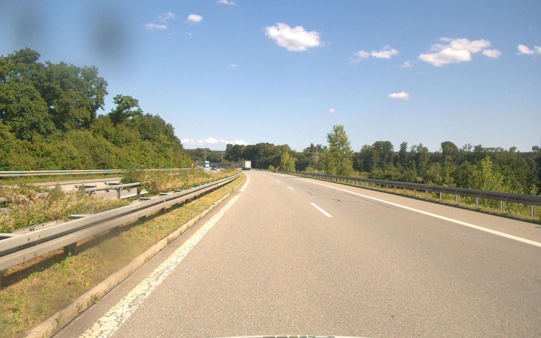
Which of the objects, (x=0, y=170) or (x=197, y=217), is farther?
(x=0, y=170)

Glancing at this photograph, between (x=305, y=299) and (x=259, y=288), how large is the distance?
719 millimetres

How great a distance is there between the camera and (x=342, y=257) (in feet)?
25.7

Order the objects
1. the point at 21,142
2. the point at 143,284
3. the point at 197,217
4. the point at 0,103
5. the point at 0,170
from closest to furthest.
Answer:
the point at 143,284
the point at 197,217
the point at 0,170
the point at 21,142
the point at 0,103

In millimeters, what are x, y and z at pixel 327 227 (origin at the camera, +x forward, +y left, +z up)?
(11652, -1355, -1500)

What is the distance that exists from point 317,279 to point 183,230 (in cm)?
497

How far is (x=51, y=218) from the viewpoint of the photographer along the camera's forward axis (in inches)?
253

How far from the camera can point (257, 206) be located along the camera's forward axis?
57.5 feet

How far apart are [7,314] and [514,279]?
6.17 m

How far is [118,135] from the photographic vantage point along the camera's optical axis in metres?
69.5

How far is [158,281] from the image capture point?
19.7ft

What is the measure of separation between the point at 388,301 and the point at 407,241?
15.3 ft

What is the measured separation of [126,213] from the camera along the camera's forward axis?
8235 millimetres

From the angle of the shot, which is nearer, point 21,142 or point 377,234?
point 377,234

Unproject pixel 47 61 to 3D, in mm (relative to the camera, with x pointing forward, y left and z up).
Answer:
(76403, 38235, 16833)

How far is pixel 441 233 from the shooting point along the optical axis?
10705 mm

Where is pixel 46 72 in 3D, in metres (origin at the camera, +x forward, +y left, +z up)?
(70.95, 35.63, 13.94)

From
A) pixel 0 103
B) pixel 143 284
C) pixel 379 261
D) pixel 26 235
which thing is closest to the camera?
pixel 26 235

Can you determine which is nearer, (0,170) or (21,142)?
(0,170)

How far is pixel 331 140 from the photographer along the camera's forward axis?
71.5m

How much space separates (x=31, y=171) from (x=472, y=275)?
3755 centimetres

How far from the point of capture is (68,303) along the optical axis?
15.6 ft

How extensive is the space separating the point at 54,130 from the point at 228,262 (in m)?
74.1
